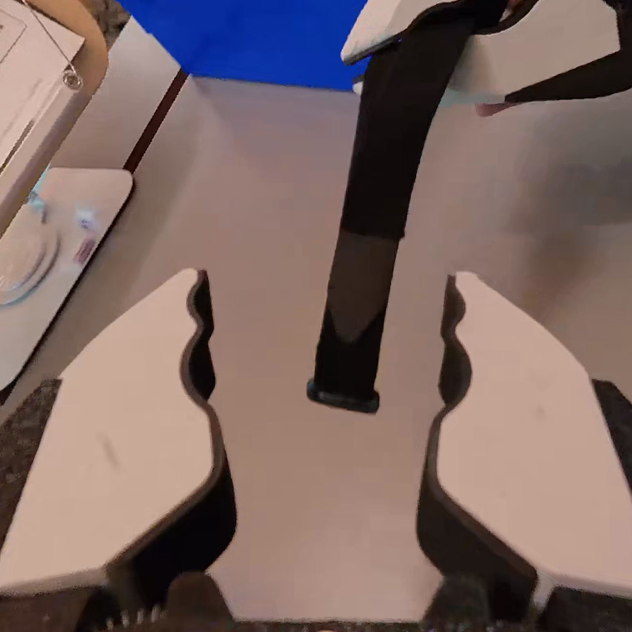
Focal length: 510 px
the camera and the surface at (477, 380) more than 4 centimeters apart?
Yes
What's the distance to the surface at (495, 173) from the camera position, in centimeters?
Approximately 30.2 centimeters.
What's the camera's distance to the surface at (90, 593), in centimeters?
Somewhere near 6.0 centimeters.
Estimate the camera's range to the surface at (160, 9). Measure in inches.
Close to 16.7 inches.
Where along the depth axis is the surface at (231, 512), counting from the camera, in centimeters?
About 7.7 centimeters from the camera.
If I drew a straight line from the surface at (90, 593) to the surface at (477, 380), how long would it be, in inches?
2.6 inches or so.
